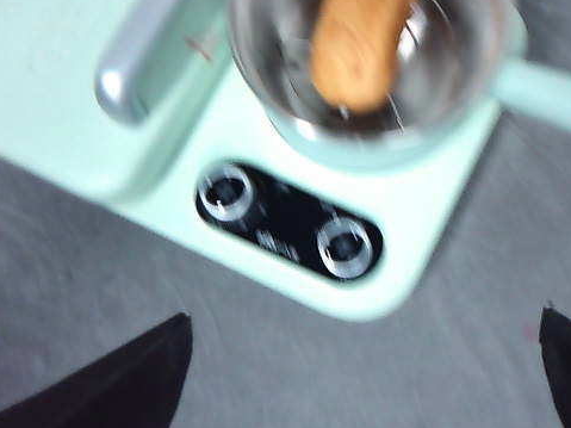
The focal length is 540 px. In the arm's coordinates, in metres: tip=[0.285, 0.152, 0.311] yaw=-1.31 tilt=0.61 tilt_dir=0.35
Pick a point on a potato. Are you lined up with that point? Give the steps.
Potato: at (357, 28)
Where the gripper would land if lowered vertically: (386, 331)
Gap right in the picture ≈ -0.014 m
Gap up in the picture ≈ 0.157 m
Picture right, in the arm's axes = (cos(yaw), sin(yaw)) = (cos(-1.31), sin(-1.31)) = (0.258, -0.966)
Picture up, in the arm's axes = (-sin(yaw), cos(yaw)) = (0.966, 0.258)
Move = gap right × picture right + gap up × picture up = -0.014 × (0.258, -0.966) + 0.157 × (0.966, 0.258) = (0.148, 0.054) m
New position = tip + move = (0.285, 0.152) + (0.148, 0.054) = (0.433, 0.206) m
Distance to move = √(0.148² + 0.054²) = 0.158 m
Lined up (within 0.02 m)? 0.158 ≥ 0.02, so no
